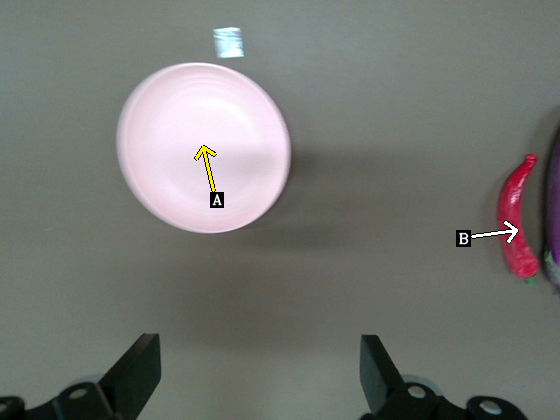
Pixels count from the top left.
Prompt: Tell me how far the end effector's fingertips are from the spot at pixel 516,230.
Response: 40.7cm

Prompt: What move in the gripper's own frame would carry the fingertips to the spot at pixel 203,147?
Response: Left 8.8cm / up 12.1cm / forward 26.7cm

